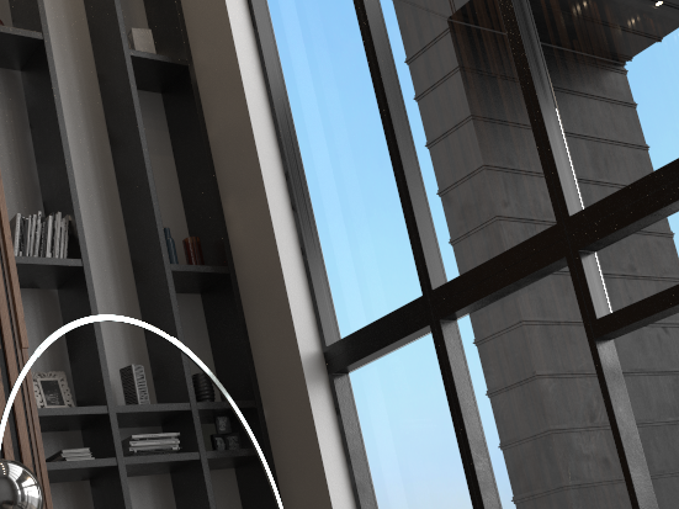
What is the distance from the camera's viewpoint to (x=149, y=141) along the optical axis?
6.81m

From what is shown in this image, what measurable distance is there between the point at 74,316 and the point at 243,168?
4.36 ft

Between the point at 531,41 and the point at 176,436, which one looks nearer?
the point at 531,41

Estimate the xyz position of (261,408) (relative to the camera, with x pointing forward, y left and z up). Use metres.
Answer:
(6.10, 0.44, -0.87)

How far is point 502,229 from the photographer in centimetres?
521

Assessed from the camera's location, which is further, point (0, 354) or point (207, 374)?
point (0, 354)

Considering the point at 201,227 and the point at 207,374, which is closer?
the point at 207,374

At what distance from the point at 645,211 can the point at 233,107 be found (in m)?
2.78

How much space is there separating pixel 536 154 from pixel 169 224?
2.49 meters

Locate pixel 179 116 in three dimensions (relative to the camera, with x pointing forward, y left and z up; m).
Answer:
(6.85, 1.00, 0.84)

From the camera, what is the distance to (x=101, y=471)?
544cm

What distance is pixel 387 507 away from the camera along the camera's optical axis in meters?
5.67

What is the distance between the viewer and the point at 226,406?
5.96 m

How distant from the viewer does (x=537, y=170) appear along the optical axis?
16.6 feet

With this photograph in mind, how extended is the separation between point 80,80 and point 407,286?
2470 mm

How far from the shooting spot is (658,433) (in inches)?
342

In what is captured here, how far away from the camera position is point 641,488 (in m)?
4.46

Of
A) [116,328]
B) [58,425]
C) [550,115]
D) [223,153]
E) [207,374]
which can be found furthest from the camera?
[223,153]

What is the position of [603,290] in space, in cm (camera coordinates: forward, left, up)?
(474, -112, -16)

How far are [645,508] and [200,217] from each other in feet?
10.8

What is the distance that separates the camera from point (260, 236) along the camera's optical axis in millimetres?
6210

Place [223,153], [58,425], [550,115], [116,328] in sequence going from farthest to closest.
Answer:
[223,153] → [116,328] → [58,425] → [550,115]

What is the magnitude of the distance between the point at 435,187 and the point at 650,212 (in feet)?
4.33
